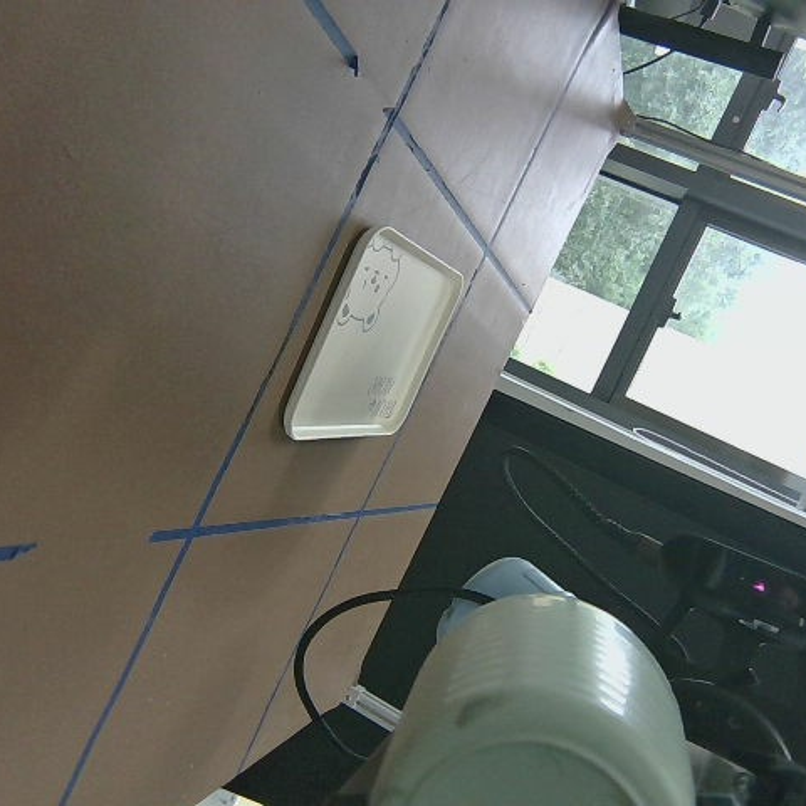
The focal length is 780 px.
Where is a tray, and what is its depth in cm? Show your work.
Location: (395, 301)
Endpoints: (333, 438), (418, 247)
Size in pixels = √((418 - 333)² + (438 - 247)²) = 209 px
True size ≈ 22.4 cm
Depth = focal length × true size / size in pixels = 780 × 22.4 / 209 = 83.6 cm
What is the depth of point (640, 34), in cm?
122.3
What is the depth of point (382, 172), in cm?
69.7
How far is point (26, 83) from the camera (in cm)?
35.4
